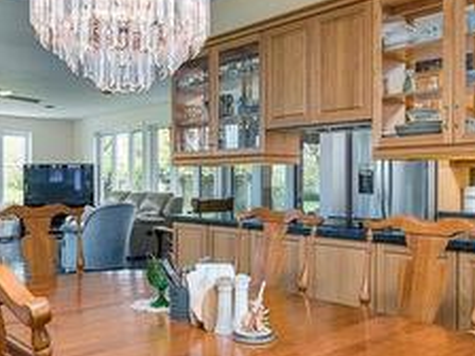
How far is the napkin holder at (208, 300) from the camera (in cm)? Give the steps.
Endpoints: (229, 262), (205, 329)
Real span ≈ 21.3 cm
Span in pixels = √((229 − 205)² + (329 − 262)²) = 71 px
Focal length ≈ 530 px
Distance from the camera = focal length × real span / span in pixels = 530 × 21.3 / 71 = 159.0 cm
